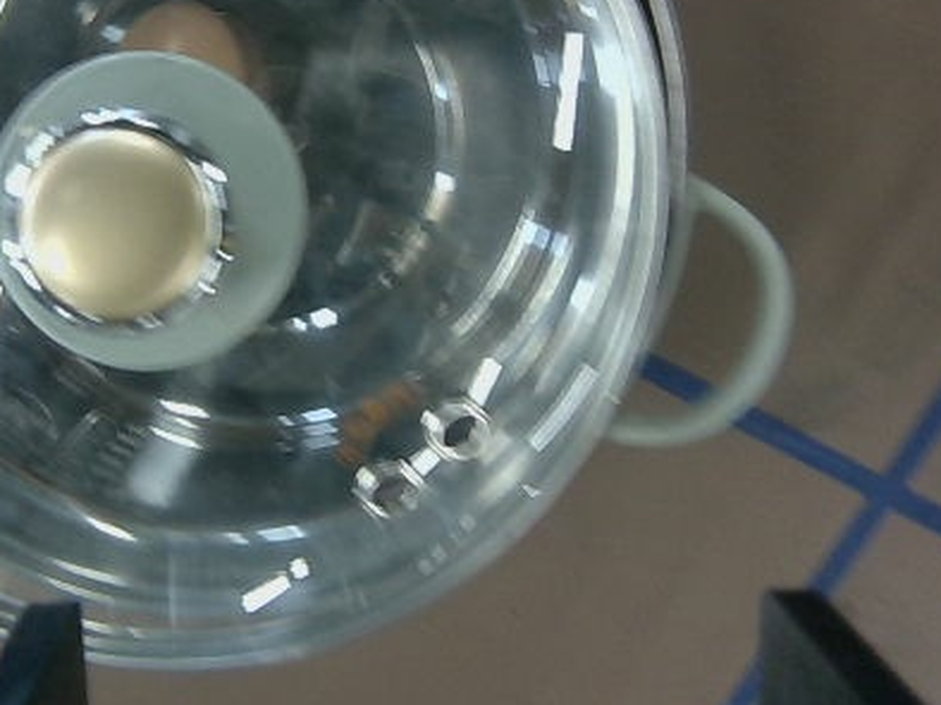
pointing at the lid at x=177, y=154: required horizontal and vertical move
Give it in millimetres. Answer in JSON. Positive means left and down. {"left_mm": 43, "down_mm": -65}
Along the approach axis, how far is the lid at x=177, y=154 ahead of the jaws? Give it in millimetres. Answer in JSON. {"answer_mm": 67}
